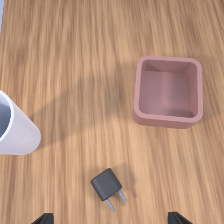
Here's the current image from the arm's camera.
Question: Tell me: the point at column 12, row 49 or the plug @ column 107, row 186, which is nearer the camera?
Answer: the plug @ column 107, row 186

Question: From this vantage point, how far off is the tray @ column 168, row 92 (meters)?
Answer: 0.318 meters

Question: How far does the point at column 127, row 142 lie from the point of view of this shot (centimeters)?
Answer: 29.9 centimeters

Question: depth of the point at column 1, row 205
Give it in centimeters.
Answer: 27.8 centimeters

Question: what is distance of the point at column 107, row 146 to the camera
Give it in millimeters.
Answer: 299 millimeters

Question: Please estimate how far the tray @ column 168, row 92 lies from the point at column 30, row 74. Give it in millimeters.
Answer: 225 millimeters

